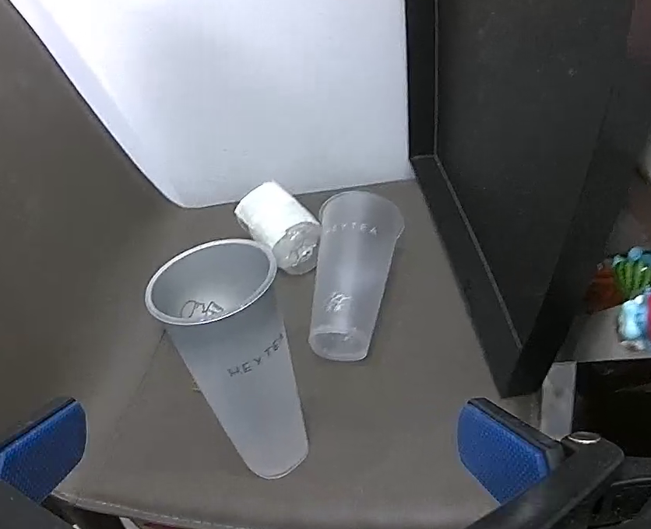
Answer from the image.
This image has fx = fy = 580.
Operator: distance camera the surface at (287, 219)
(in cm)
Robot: 58.7 centimetres
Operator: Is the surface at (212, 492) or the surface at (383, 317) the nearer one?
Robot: The surface at (212, 492)
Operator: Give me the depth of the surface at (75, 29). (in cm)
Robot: 60.2 centimetres
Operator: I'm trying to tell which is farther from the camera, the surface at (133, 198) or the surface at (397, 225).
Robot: The surface at (133, 198)
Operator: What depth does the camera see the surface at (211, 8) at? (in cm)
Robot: 57.7 centimetres
